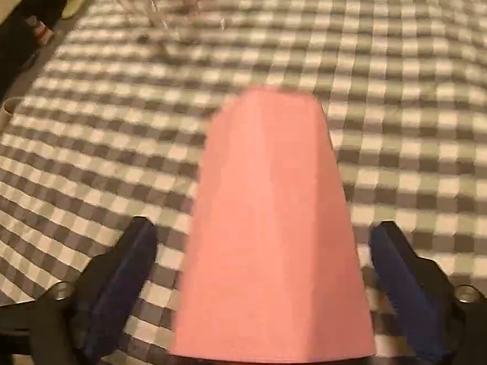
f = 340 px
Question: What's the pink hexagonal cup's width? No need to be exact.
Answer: roughly 5 cm

